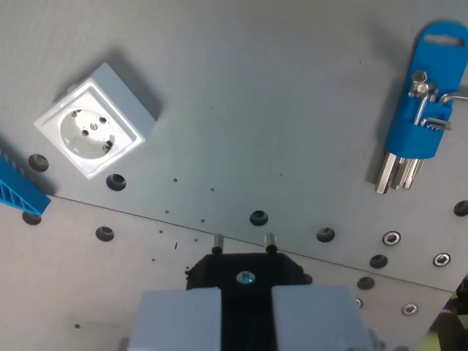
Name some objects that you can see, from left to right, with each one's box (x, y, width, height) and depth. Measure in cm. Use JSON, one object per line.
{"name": "blue plastic part", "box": [0, 156, 50, 60], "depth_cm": 38.7}
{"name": "white power socket", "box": [34, 63, 122, 116], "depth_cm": 35.4}
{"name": "blue hex key set", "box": [376, 22, 92, 172], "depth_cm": 36.3}
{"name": "blue plastic part", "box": [386, 22, 82, 137], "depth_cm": 36.2}

